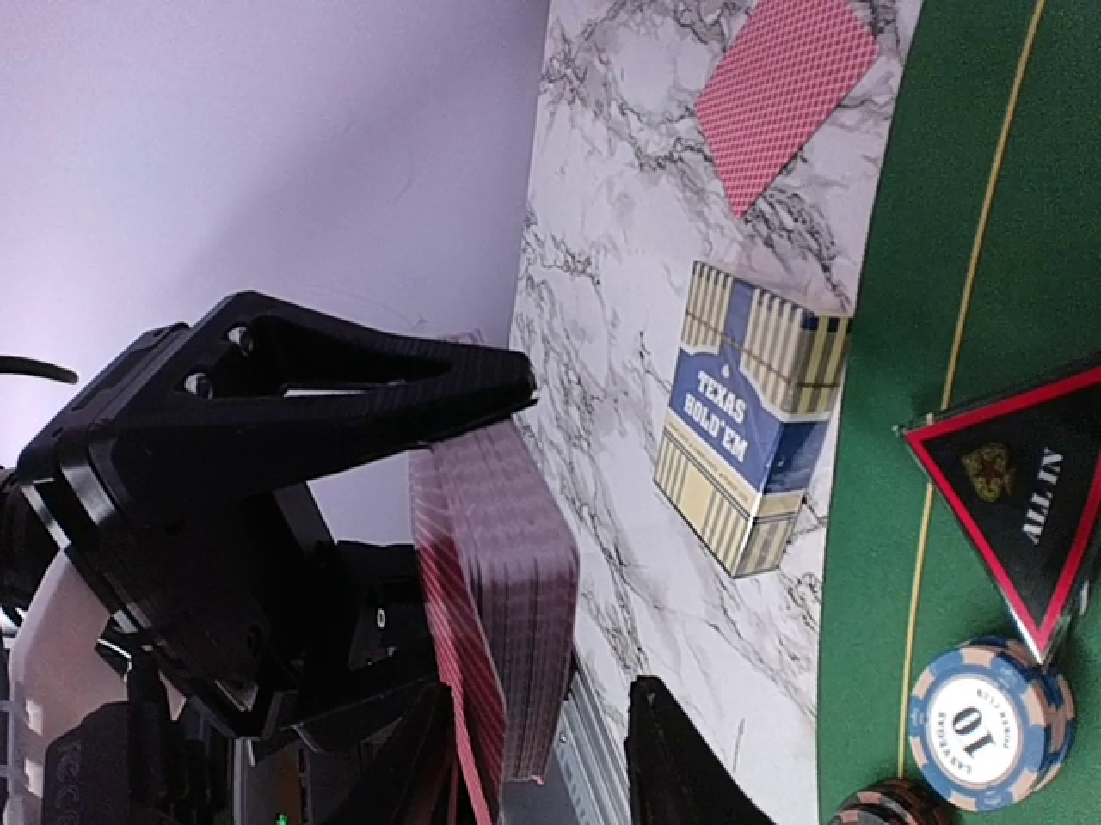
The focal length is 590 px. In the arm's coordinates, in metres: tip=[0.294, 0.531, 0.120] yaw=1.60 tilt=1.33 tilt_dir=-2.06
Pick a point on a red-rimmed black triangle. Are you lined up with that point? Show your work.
Red-rimmed black triangle: pixel (1010, 459)
Spot straight below the gripper: (543, 708)
Error right in the image ≈ 0.028 m
Error up in the image ≈ 0.040 m
Image right, in the arm's axes = (cos(yaw), sin(yaw)) = (cos(1.60), sin(1.60)) = (-0.029, 1.000)
Image up, in the arm's axes = (-sin(yaw), cos(yaw)) = (-1.000, -0.029)
Move = error right * image right + error up * image up = 0.028 * (-0.029, 1.000) + 0.040 * (-1.000, -0.029) = (-0.041, 0.027) m
New position = tip + move = (0.294, 0.531) + (-0.041, 0.027) = (0.253, 0.558) m
Length of the move = sqrt((-0.041)^2 + 0.027^2) = 0.049 m
Lined up (within 0.02 m)? 0.049 >= 0.02, so no
